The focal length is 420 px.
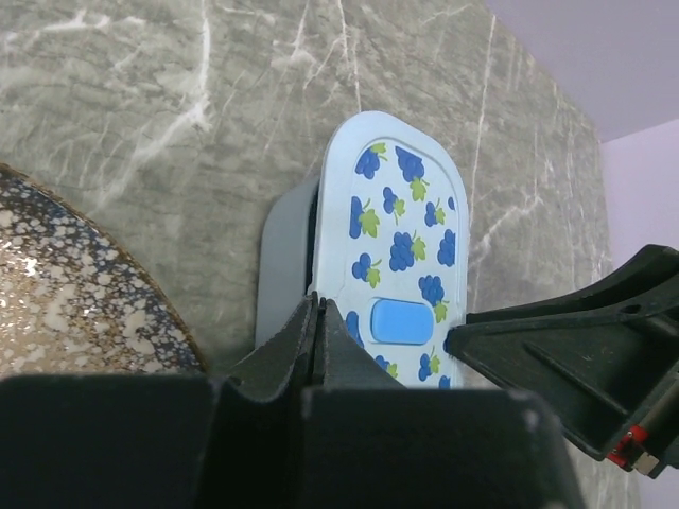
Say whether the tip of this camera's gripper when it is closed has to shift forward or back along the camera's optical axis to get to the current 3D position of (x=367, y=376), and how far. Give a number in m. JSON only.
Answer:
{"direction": "back", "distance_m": 0.070}

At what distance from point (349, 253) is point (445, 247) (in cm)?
6.7

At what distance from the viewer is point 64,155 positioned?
6.25 inches

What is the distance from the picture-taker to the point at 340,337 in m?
0.10

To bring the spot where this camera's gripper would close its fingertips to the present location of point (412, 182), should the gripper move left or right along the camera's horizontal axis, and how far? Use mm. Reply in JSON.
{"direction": "right", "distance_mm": 41}

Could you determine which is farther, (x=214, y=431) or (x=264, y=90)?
(x=264, y=90)

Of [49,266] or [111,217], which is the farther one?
[111,217]

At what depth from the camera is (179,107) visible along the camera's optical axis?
193mm

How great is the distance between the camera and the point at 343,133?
0.17 meters

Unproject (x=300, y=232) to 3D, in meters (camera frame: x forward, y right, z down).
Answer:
(0.177, -0.016, -0.010)

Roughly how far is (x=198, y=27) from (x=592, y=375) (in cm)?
25.0

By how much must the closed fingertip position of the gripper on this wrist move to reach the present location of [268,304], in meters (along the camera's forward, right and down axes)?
(0.041, -0.026, 0.004)

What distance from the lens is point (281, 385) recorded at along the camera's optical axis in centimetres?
7.3

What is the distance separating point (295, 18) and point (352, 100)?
6.0 centimetres

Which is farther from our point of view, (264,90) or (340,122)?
(340,122)

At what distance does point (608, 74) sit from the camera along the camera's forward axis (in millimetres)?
543

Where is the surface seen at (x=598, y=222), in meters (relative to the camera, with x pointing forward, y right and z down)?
(0.593, 0.376, -0.050)

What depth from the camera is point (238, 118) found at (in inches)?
8.41

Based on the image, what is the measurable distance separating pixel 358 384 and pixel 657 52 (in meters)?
0.63

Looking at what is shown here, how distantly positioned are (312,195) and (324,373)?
109mm

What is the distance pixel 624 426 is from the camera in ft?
0.57

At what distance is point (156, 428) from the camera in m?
0.03

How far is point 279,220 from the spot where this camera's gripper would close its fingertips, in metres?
0.06

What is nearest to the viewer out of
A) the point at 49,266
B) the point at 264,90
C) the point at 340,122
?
the point at 49,266

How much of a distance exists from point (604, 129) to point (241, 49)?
2.182 ft

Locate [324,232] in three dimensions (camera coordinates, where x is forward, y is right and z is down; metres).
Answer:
(0.157, -0.005, -0.009)

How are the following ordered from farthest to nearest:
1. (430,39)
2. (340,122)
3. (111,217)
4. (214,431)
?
(430,39), (340,122), (111,217), (214,431)
